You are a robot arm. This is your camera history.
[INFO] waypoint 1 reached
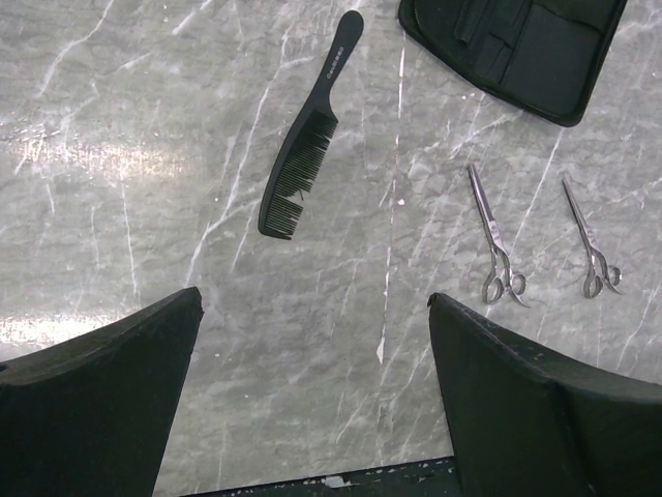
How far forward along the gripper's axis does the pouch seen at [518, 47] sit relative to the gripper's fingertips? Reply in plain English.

324 mm or so.

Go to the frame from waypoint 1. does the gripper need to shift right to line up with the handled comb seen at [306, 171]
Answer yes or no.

No.

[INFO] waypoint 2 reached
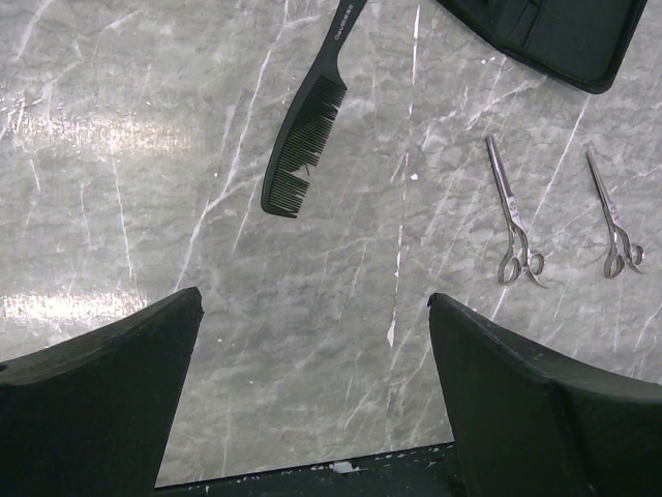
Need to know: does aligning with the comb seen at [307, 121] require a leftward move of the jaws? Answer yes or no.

Yes.

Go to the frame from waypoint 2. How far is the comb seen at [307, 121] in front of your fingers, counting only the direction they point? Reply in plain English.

Roughly 194 mm.

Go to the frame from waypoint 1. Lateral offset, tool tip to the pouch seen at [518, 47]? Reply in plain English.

185 mm to the right to line up with the pouch seen at [518, 47].

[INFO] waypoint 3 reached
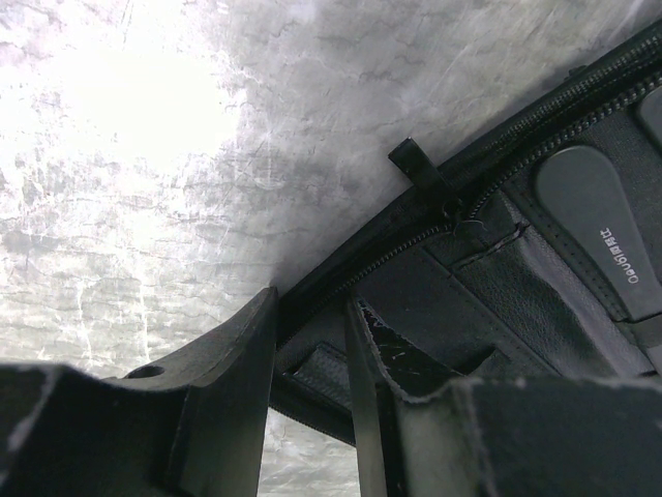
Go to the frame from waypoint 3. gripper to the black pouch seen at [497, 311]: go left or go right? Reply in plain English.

right

